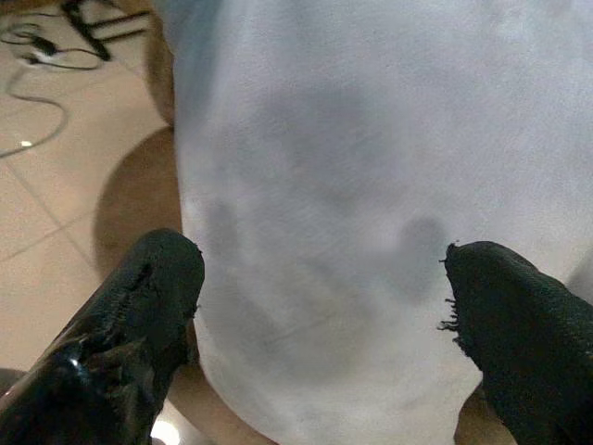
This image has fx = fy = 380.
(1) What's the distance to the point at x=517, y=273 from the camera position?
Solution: Somewhere near 7.7 centimetres.
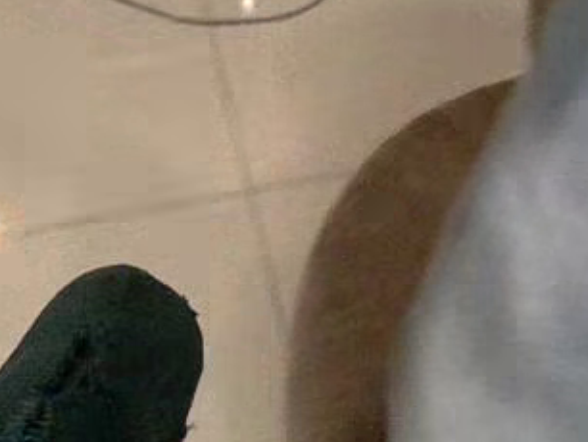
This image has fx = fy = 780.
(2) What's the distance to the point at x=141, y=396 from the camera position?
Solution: Somewhere near 8.4 centimetres.
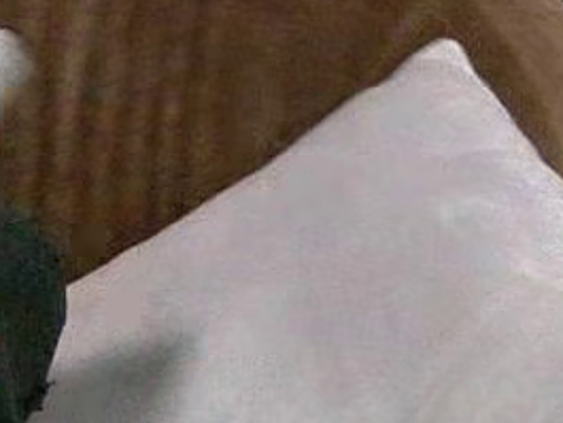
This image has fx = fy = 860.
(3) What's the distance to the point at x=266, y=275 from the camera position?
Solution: Somewhere near 38.1 centimetres.
